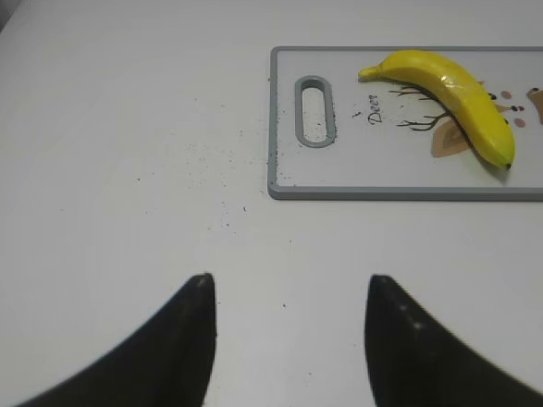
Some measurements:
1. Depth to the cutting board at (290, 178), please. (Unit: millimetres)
approx. 428 millimetres
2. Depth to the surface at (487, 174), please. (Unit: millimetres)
approx. 417 millimetres
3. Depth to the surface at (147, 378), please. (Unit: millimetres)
approx. 73 millimetres
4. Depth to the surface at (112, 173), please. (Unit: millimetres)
approx. 446 millimetres
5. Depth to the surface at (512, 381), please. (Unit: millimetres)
approx. 74 millimetres
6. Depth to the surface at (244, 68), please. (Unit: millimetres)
approx. 536 millimetres
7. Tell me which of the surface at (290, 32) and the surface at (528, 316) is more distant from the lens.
the surface at (290, 32)
